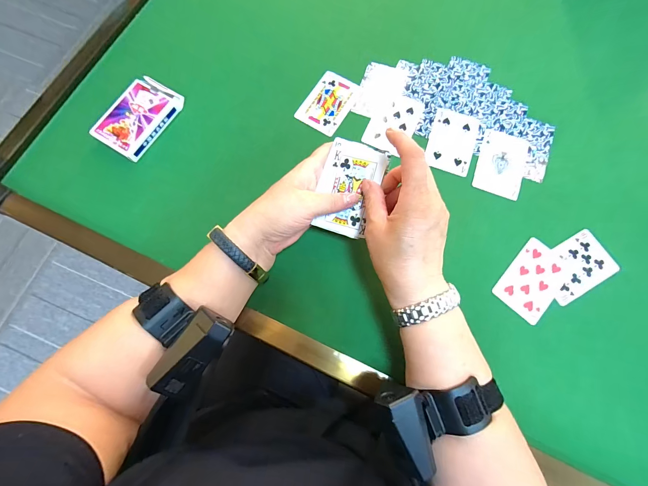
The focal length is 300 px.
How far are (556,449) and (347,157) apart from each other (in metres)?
0.372

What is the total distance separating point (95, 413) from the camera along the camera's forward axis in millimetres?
217

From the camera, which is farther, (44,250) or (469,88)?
(44,250)

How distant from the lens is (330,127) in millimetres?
388

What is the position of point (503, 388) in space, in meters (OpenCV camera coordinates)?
(0.194, 0.158, 0.324)

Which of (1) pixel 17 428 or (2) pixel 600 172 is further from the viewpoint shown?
(2) pixel 600 172

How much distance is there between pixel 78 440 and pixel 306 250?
23.5 centimetres

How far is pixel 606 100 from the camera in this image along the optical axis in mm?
403

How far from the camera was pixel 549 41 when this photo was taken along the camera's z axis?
43.7 cm

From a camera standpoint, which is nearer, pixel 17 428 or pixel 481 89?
pixel 17 428

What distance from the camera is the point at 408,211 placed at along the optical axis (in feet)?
0.812

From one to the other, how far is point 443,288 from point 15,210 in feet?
1.555

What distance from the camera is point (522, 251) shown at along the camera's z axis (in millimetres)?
353

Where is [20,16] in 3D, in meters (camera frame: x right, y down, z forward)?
(-1.258, -0.939, 1.242)

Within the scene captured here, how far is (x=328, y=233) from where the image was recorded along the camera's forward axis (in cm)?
33.8

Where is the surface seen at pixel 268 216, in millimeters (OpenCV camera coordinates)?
(-51, -25, 276)

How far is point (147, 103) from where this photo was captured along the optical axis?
1.209 ft

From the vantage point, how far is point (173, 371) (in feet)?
0.746

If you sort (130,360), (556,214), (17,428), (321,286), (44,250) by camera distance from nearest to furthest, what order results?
1. (17,428)
2. (130,360)
3. (321,286)
4. (556,214)
5. (44,250)

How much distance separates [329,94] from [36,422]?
0.423m

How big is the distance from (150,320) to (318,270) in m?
0.168

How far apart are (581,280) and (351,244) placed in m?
0.269

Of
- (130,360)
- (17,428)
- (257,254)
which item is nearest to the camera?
(17,428)
